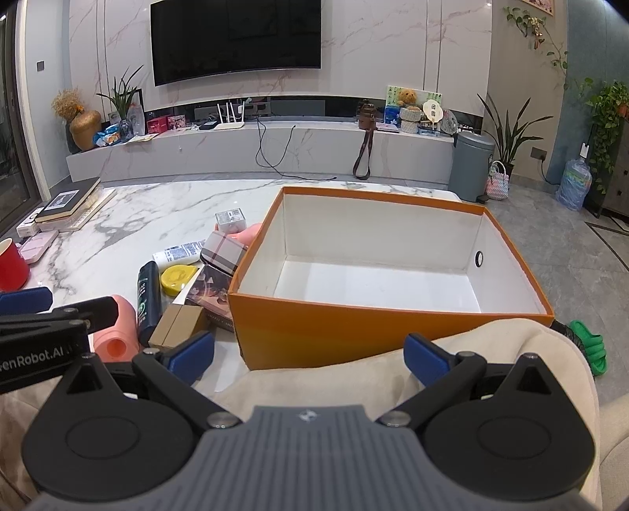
Input: Camera-to-point at column 385, row 179 range? Answer in a sentence.
Output: The point at column 385, row 179 appears at a camera distance of 5.9 ft.
Input: Ranking the point at column 370, row 293 and the point at column 167, row 51 by distance from the camera, which comes out farther? Answer in a sentence.
Output: Comparing the point at column 370, row 293 with the point at column 167, row 51, the object at greater depth is the point at column 167, row 51.
Input: Depth estimate for the point at column 312, row 82, please. Answer in a sentence.
Output: From the viewpoint of this photo, the point at column 312, row 82 is 5.5 ft away.
Input: Is the point at column 539, row 116 more distant from the camera than 2.3 ft? Write 1 for yes and 0 for no.
Output: 1
